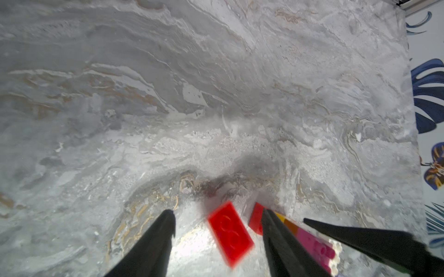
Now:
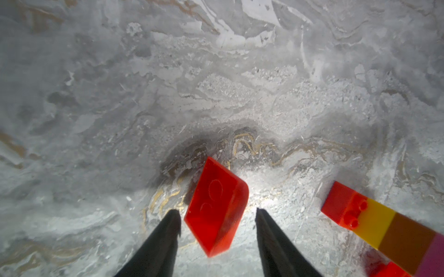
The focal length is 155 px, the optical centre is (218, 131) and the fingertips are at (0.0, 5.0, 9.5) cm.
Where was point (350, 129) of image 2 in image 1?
[260, 165]
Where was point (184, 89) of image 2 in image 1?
[144, 148]
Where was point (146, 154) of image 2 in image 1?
[113, 196]
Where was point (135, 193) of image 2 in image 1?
[102, 228]
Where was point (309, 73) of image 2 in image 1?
[229, 132]
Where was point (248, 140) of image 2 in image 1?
[190, 179]
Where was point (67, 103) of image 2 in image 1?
[55, 164]
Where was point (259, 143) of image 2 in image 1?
[198, 180]
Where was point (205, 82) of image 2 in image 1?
[159, 142]
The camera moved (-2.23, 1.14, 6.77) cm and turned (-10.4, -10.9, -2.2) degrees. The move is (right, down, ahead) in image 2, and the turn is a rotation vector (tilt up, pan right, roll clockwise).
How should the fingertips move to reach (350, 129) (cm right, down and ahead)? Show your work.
Same point in image 1: (260, 165)
Lens distortion: small
With the camera's turn undone = (260, 165) rotated by (10.4, 10.9, 2.2) degrees = (291, 140)
Disparity in x = 291 − 350 = -59 px
Pixels from centre = 291 − 218 = 73 px
Depth = (focal length × move right − pixels from centre × move ahead) / disparity = (155 × (-2.23) − 73 × 6.77) / (-59) = (-345.65 − 494.21) / (-59) = -839.86 / (-59) = 14.2 cm
Right of the camera = (x − centre x) × depth / focal length = (350 − 218) × 14.2 / 155 = 12.1 cm
Down from the camera = (y − centre y) × depth / focal length = (129 − 131) × 14.2 / 155 = -0.2 cm
From the fingertips = (right, down, depth) − fingertips = (12.1, -0.2, 14.2) − (0.0, 5.0, 9.5) = (12.1, -5.2, 4.7) cm
If I closed now, would that point be between the fingertips? no
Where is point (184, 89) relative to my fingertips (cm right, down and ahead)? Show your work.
Same point in image 1: (144, 148)
Lens distortion: small, but non-square pixels can throw off triangulation
Estimated depth ≈ 11.0 cm
Right of the camera ≈ -2.4 cm
Down from the camera ≈ -2.8 cm
From the fingertips = (right, down, depth) − fingertips = (-2.4, -2.8, 11.0) − (0.0, 5.0, 9.5) = (-2.4, -7.8, 1.5) cm
If I closed now, would that point be between the fingertips? no
